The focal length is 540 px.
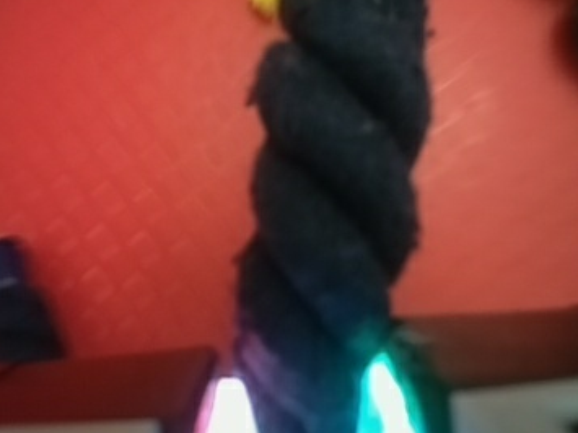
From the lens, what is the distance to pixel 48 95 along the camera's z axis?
148mm

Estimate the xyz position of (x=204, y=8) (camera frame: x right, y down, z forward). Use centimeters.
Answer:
(-2.3, -5.6, 14.4)

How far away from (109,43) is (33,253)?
0.203ft

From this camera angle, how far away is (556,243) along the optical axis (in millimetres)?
140

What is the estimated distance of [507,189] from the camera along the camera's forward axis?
14.0 centimetres

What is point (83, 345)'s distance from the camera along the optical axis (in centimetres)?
15.0

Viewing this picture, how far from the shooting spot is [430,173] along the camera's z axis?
0.463 feet

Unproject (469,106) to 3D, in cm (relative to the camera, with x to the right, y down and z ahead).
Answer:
(4.8, -2.9, 14.0)

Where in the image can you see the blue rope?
(345, 145)

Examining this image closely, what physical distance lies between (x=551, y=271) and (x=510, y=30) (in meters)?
0.065

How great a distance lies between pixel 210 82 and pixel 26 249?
0.069 m

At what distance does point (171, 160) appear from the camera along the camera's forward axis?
0.482ft

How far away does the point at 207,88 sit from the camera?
0.476 ft

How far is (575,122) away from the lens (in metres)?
0.138

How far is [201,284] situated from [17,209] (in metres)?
0.056
